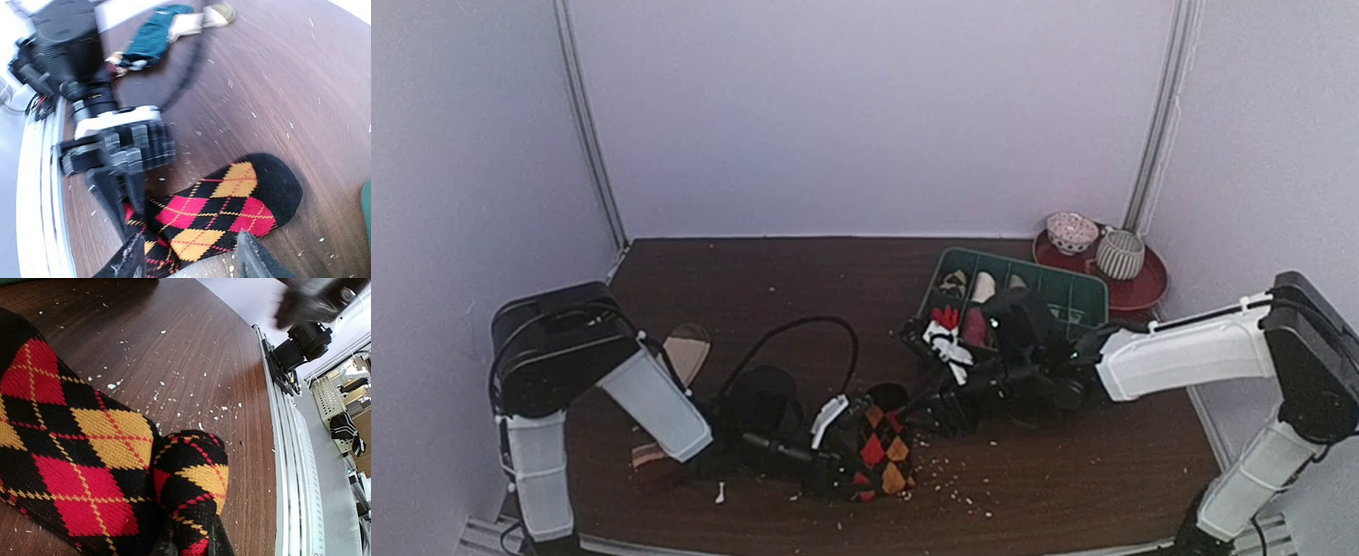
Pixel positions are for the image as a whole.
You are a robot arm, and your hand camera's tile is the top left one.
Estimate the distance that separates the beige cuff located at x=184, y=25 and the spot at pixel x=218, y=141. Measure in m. Looks like 0.280 m.
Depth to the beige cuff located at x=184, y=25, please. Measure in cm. I'd say 36.5 cm.
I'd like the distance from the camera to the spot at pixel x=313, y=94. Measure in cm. Somewhere near 22.1 cm.
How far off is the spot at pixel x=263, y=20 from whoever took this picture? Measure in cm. Its depth is about 33.3 cm.
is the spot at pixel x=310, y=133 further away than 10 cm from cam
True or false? True.
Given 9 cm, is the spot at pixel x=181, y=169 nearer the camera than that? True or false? False.
